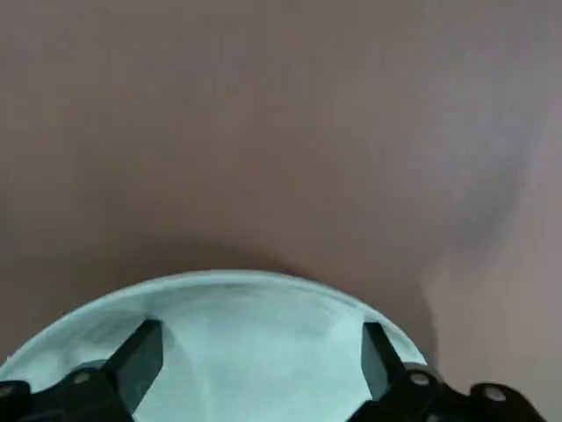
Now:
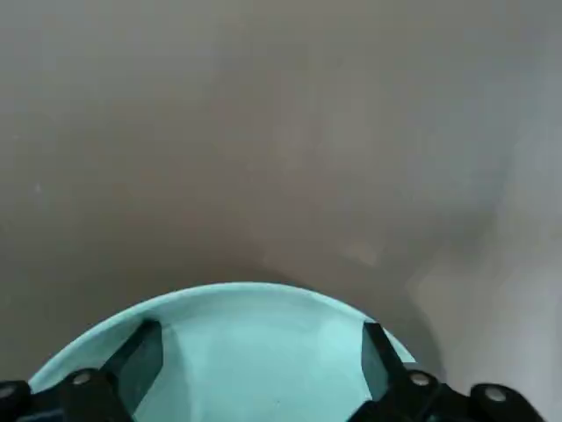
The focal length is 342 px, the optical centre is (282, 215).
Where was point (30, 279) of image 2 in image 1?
[54, 98]
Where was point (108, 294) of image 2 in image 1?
[146, 121]
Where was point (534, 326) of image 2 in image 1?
out of view
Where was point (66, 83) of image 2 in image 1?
out of view
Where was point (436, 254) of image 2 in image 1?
[537, 76]
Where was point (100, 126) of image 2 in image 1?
out of view
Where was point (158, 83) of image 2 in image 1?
out of view
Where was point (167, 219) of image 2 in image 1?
[213, 17]
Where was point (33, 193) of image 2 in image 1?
out of view
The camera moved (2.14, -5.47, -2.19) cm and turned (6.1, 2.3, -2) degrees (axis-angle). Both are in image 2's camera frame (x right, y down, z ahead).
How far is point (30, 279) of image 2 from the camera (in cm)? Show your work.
Same point in image 1: (54, 98)
Lens distortion: small
Without the rotation = (54, 98) rotated by (-6.1, -2.3, 2) degrees = (45, 127)
Parallax in y = 127 - 279 = -152 px
Pixels from centre = 127 - 215 = -88 px
Depth = (focal length * move down - pixels from centre * move ahead) / parallax = (342 * (-5.47) - (-88) * (-2.19)) / (-152) = (-1870.74 - 192.72) / (-152) = -2063.46 / (-152) = 13.6 cm
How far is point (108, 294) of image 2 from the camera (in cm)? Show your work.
Same point in image 1: (146, 121)
Lens distortion: small
Without the rotation = (146, 121) rotated by (-6.1, -2.3, 2) degrees = (136, 153)
Parallax in y = 153 - 294 = -141 px
Pixels from centre = 153 - 215 = -62 px
Depth = (focal length * move down - pixels from centre * move ahead) / parallax = (342 * (-5.47) - (-62) * (-2.19)) / (-141) = (-1870.74 - 135.78) / (-141) = -2006.52 / (-141) = 14.2 cm
